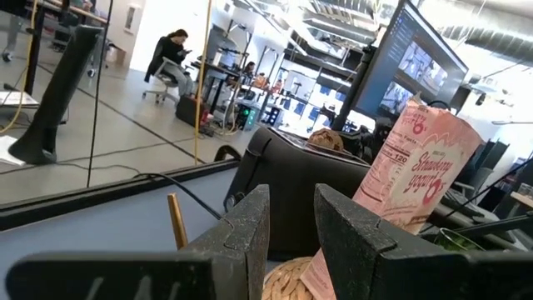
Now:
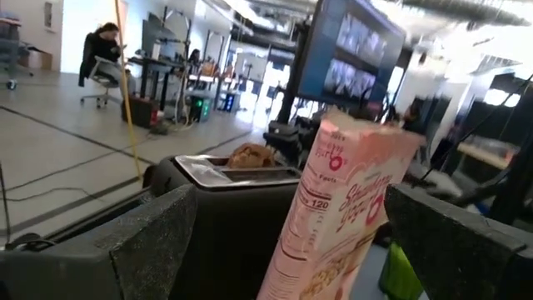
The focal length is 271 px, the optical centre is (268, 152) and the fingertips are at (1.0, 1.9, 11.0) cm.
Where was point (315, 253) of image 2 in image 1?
[388, 200]
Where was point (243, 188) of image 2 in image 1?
[324, 156]
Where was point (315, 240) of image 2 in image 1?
[391, 187]
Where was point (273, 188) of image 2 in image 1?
[344, 163]
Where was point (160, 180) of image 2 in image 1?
[259, 141]
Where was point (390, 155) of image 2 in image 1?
[455, 140]
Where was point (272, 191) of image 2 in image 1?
[344, 165]
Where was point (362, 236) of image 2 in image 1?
[417, 213]
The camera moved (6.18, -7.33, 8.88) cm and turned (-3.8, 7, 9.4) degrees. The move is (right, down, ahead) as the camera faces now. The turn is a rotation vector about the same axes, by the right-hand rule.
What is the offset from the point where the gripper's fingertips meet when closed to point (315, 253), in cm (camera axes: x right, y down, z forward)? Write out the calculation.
Same point in image 1: (388, 200)
Lens distortion: small
With the camera's turn undone = (388, 200) rotated by (3.8, -7, -9.4) degrees = (354, 163)
Shift in y = 163 - 253 = -90 px
Pixels from centre = 163 - 152 = 11 px
Depth = (focal length * move down - pixels from centre * move ahead) / shift = (271 * (-7.33) - 11 * 8.88) / (-90) = (-1986.43 - 97.68) / (-90) = -2084.11 / (-90) = 23.2 cm
Right of the camera = (x - centre x) * depth / focal length = (315 - 268) * 23.2 / 271 = 4.0 cm
Down from the camera = (y - centre y) * depth / focal length = (253 - 152) * 23.2 / 271 = 8.6 cm
From the fingertips = (right, down, depth) - fingertips = (4.0, 8.6, 23.2) - (1.0, 1.9, 11.0) = (3.0, 6.7, 12.2) cm
Between the fingers? no
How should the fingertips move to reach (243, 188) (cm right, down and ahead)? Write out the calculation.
Same point in image 1: (324, 156)
Lens distortion: small
With the camera's turn undone = (324, 156) rotated by (3.8, -7, -9.4) degrees = (289, 132)
Shift in y = 132 - 188 = -56 px
Pixels from centre = 132 - 152 = -20 px
Depth = (focal length * move down - pixels from centre * move ahead) / shift = (271 * (-7.33) - (-20) * 8.88) / (-56) = (-1986.43 - (-177.6)) / (-56) = -1808.83 / (-56) = 32.3 cm
Right of the camera = (x - centre x) * depth / focal length = (243 - 268) * 32.3 / 271 = -3.0 cm
Down from the camera = (y - centre y) * depth / focal length = (188 - 152) * 32.3 / 271 = 4.3 cm
From the fingertips = (right, down, depth) - fingertips = (-3.0, 4.3, 32.3) - (1.0, 1.9, 11.0) = (-4.0, 2.4, 21.3) cm
Between the fingers? no
